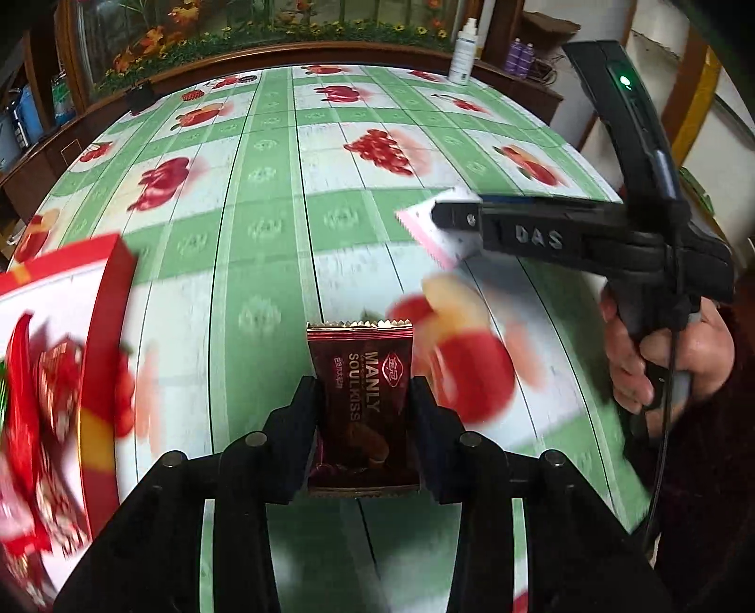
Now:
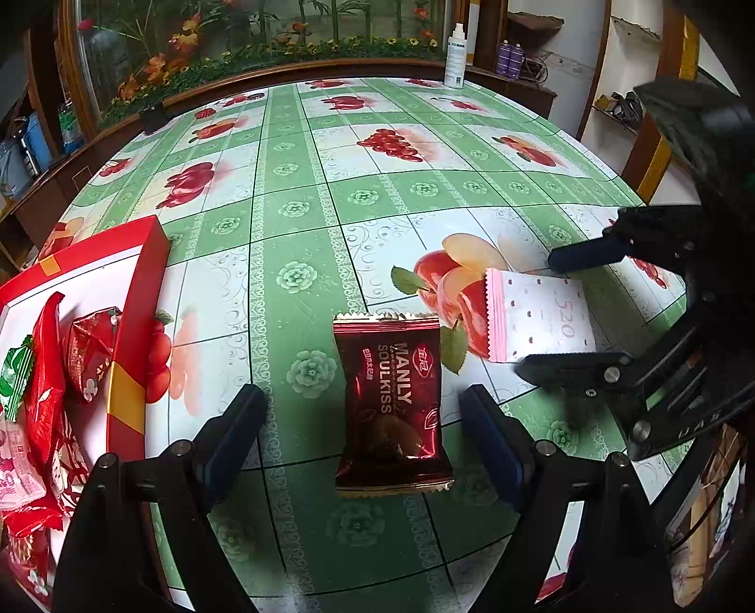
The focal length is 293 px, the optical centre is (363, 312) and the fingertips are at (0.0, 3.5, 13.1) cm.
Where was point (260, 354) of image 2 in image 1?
[219, 401]
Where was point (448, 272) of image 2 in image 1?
[422, 319]
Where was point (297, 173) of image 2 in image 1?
[274, 180]
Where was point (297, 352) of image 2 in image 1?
[255, 403]
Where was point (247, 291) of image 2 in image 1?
[209, 327]
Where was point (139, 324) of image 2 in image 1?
[103, 357]
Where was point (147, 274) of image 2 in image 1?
[110, 300]
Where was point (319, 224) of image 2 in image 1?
[289, 249]
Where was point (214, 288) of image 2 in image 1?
[177, 321]
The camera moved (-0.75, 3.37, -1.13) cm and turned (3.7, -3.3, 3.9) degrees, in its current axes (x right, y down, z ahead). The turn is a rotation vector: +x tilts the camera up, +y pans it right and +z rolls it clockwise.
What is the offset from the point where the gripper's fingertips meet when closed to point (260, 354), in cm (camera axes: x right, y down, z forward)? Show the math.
In image 1: (219, 401)
Lens distortion: too large to triangulate
Estimated depth ≈ 12.9 cm
Right of the camera ≈ -4.8 cm
Down from the camera ≈ 2.0 cm
From the fingertips = (right, down, depth) - fingertips = (-4.8, 2.0, 12.9) - (0.0, 3.5, 13.1) = (-4.8, -1.5, -0.2) cm
Would closing now pinch that exact spot? maybe
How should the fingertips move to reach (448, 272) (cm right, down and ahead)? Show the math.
In image 1: (422, 319)
Lens distortion: small
With the camera's turn undone = (422, 319) rotated by (-3.7, 3.3, -3.9) degrees = (441, 334)
Shift in y = 334 - 272 = 62 px
Pixels from centre = 334 - 312 = 22 px
Depth = (focal length × move down - pixels from centre × move ahead) / shift = (293 × 3.37 - 22 × (-1.13)) / 62 = (987.41 - (-24.86)) / 62 = 1012.27 / 62 = 16.3 cm
Right of the camera ≈ 4.9 cm
Down from the camera ≈ -2.3 cm
From the fingertips = (right, down, depth) - fingertips = (4.9, -2.3, 16.3) - (0.0, 3.5, 13.1) = (4.9, -5.8, 3.2) cm
Would closing now pinch that exact spot? no
